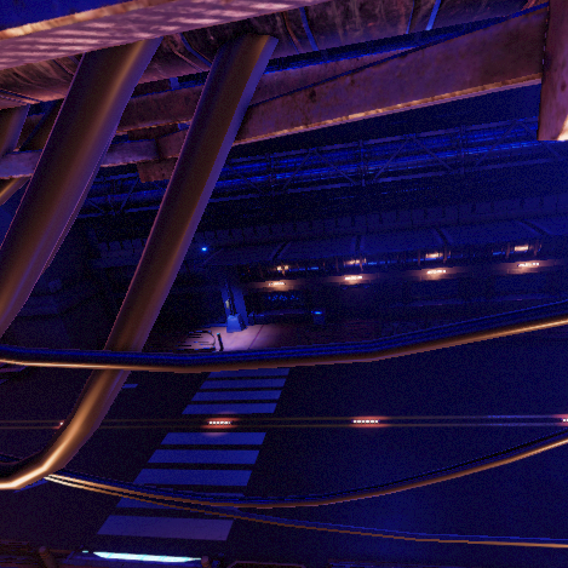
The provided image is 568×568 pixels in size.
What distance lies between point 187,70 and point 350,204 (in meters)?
21.8

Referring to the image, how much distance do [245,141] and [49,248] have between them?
1105 millimetres

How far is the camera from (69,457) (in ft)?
9.18

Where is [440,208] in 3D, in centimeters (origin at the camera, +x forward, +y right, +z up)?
(2193, 897, 417)

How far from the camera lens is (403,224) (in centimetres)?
2256

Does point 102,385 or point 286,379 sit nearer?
point 102,385

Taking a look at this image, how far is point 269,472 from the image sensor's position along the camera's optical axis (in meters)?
13.8

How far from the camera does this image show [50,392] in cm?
2261

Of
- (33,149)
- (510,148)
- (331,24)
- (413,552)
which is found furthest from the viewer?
(510,148)

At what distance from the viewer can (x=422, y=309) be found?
78.9 feet

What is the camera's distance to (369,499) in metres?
11.9

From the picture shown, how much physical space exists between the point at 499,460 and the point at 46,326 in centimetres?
2801

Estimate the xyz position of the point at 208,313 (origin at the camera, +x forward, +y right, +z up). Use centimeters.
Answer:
(2794, -522, -222)

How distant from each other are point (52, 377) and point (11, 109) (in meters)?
26.4

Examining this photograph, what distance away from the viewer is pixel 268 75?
2583 mm

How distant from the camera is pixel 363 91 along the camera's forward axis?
1267 millimetres

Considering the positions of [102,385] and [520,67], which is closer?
[520,67]

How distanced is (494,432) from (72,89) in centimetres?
1631

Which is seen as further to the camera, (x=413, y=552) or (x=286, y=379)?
(x=286, y=379)

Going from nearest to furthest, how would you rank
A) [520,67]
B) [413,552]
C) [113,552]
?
[520,67] → [413,552] → [113,552]

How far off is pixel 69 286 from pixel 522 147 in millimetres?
27485

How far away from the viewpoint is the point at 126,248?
2709 centimetres

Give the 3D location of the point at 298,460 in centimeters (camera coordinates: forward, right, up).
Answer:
(1416, 59, -677)
